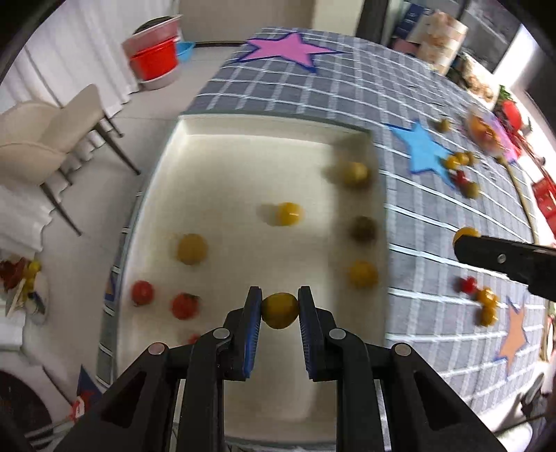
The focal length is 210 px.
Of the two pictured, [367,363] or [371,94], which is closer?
[367,363]

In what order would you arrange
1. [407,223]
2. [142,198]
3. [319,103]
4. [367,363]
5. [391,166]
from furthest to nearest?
[319,103] → [391,166] → [407,223] → [142,198] → [367,363]

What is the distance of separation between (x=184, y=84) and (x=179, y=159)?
138.0 centimetres

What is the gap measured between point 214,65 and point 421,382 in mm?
1794

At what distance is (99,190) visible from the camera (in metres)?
0.81

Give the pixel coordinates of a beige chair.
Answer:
[45, 139]

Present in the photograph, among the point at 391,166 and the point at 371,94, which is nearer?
the point at 391,166

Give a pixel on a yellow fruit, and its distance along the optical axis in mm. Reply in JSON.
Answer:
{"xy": [280, 311], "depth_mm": 109}

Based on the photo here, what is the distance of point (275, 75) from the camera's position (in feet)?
0.88

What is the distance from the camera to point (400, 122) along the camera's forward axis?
24.8 centimetres

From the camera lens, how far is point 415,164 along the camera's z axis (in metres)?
0.22

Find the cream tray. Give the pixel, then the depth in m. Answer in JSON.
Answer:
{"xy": [243, 153], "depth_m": 0.211}

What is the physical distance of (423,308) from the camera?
6.72 inches

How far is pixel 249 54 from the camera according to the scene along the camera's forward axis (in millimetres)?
293

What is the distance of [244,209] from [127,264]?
11.5 cm

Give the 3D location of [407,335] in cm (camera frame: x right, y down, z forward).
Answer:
(12.1, 9.3, 16.3)

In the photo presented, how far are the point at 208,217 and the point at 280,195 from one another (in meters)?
0.07

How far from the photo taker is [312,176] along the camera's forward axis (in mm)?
205

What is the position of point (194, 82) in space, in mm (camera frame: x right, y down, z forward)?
(-567, -1031, 1069)

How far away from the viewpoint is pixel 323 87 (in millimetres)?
261
